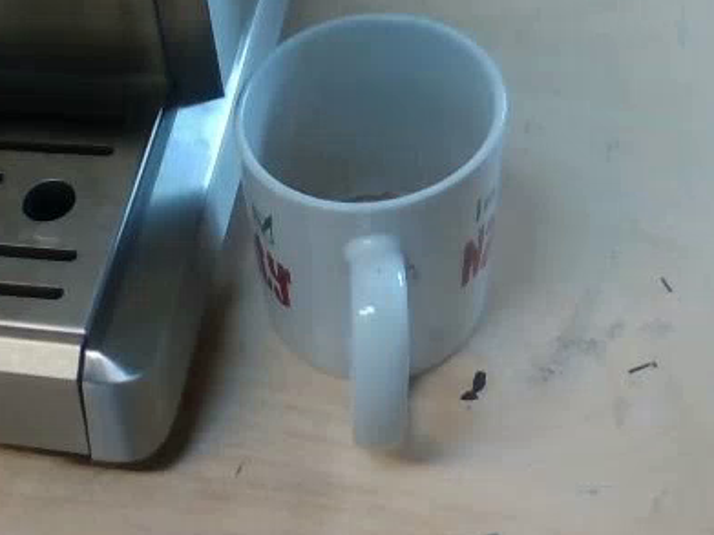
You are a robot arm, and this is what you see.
<question>Does the mug at (373, 207) measure less than 1.2 inches from side to side? Return a boolean.</question>
<answer>false</answer>
<question>Actual length of the mug at (373, 207), please.</question>
<answer>5.5 inches</answer>
